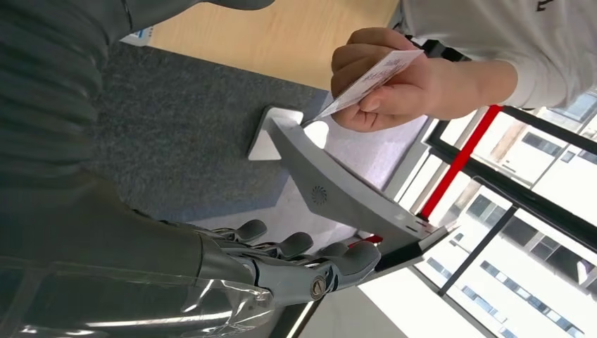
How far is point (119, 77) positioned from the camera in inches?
41.21

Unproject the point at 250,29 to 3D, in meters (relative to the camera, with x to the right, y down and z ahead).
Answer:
(-0.070, -0.215, 0.450)

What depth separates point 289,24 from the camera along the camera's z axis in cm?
49.3

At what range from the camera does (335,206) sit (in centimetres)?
141.4

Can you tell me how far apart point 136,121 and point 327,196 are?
0.874m

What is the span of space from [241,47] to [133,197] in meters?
1.163

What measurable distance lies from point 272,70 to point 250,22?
9.4 centimetres

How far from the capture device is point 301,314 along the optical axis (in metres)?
3.123

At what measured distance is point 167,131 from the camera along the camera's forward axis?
51.27 inches

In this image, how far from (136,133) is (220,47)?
942 millimetres

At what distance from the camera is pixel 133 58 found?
3.417 ft

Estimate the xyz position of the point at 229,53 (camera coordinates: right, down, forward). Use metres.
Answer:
(-0.101, -0.177, 0.449)

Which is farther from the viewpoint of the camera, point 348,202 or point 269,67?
point 348,202

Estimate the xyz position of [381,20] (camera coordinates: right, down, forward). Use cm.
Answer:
(17.9, -32.7, 64.4)

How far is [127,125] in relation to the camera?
1165 mm

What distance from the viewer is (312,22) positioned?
523 mm

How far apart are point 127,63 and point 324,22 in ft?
2.676

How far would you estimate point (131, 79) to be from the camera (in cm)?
107.7

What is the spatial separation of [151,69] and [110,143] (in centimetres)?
33.0
